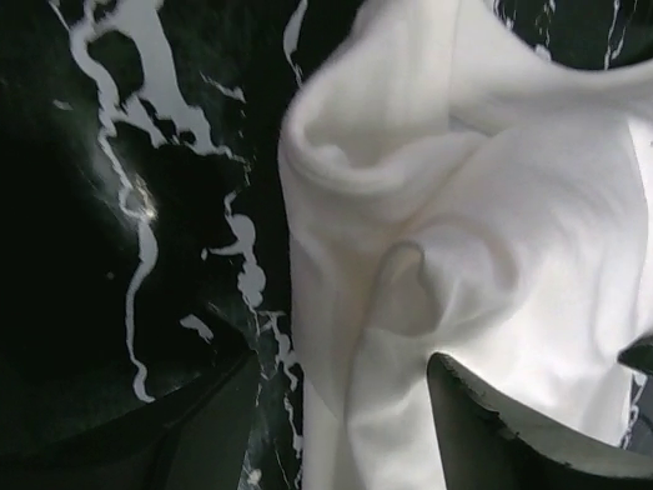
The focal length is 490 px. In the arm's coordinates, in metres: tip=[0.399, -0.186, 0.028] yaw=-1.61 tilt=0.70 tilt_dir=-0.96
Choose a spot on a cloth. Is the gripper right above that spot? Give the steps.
Cloth: at (527, 236)
Going straight down, the gripper lands at: (339, 367)
Gap right in the image ~ 0.046 m
Gap up in the image ~ 0.041 m
Image right, in the arm's axes = (cos(yaw), sin(yaw)) = (cos(-1.61), sin(-1.61)) = (-0.039, -0.999)
Image up, in the arm's axes = (-sin(yaw), cos(yaw)) = (0.999, -0.039)
Move = gap right * image right + gap up * image up = 0.046 * (-0.039, -0.999) + 0.041 * (0.999, -0.039) = (0.039, -0.048) m
New position = tip + move = (0.399, -0.186) + (0.039, -0.048) = (0.438, -0.234) m
Length of the move = sqrt(0.039**2 + (-0.048)**2) = 0.062 m
Lined up (within 0.02 m)? 0.062 >= 0.02, so no
